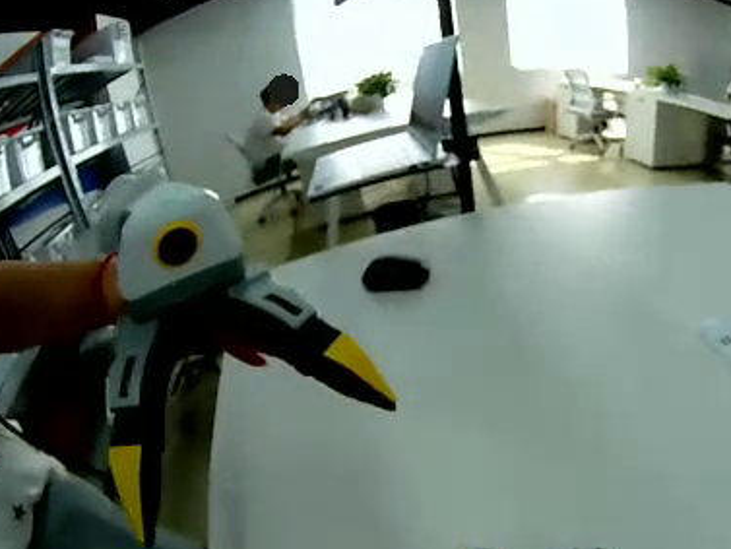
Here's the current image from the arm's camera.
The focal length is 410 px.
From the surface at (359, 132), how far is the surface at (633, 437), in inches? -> 82.5
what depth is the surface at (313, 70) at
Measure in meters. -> 3.775
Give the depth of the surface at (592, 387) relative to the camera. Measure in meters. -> 0.345
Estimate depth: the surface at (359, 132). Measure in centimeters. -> 214.9
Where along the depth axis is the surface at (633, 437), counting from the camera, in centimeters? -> 28.1
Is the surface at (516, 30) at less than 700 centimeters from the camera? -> yes
